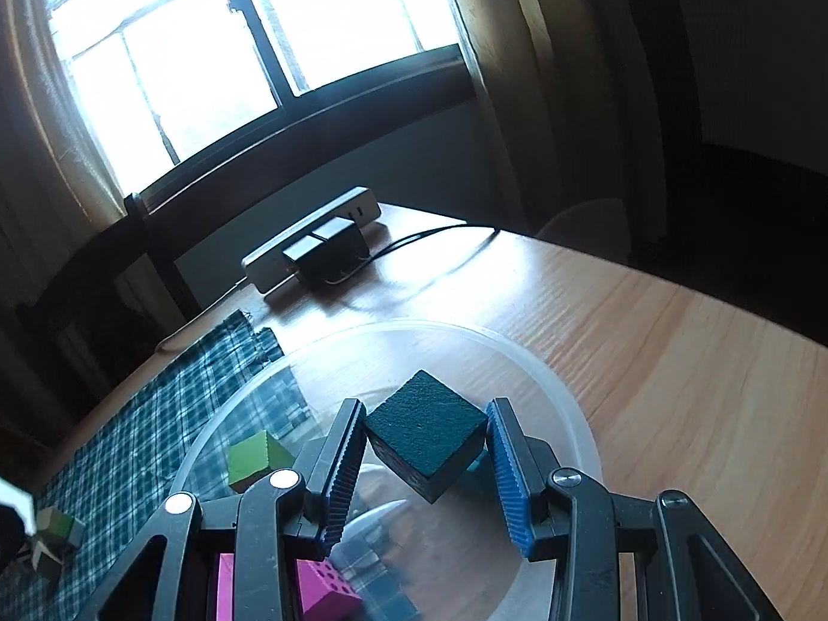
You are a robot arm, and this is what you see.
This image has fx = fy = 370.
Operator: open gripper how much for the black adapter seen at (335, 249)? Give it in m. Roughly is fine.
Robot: About 0.08 meters.
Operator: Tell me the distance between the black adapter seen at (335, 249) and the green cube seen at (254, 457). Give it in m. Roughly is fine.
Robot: About 0.25 meters.
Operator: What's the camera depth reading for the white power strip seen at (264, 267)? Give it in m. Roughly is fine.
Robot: About 0.40 meters.
